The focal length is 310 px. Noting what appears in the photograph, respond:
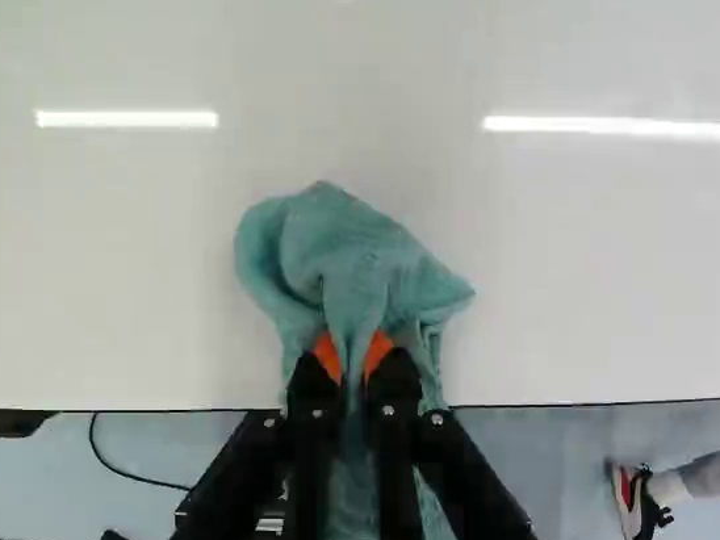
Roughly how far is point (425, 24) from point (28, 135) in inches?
11.86

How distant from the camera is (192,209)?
227 millimetres

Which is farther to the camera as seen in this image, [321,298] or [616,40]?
[616,40]

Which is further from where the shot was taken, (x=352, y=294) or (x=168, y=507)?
(x=168, y=507)

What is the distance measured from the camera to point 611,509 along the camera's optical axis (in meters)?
1.026

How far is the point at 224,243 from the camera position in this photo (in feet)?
0.749

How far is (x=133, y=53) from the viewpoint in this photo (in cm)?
22.5

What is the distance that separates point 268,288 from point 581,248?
0.229 m

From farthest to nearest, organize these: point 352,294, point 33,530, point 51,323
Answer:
point 33,530 → point 51,323 → point 352,294

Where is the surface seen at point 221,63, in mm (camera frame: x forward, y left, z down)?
(227, 100, -148)

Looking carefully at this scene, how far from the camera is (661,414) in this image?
1020 millimetres

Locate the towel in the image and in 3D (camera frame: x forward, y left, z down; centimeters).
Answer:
(346, 254), at (17.5, 0.8, -0.9)

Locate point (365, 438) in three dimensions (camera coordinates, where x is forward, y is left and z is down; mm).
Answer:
(130, -2, 72)

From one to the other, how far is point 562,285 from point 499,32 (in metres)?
0.191

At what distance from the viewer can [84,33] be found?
0.223 m

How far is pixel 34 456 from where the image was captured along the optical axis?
0.959m

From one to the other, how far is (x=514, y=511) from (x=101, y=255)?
28.4cm

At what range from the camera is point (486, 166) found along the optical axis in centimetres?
23.6
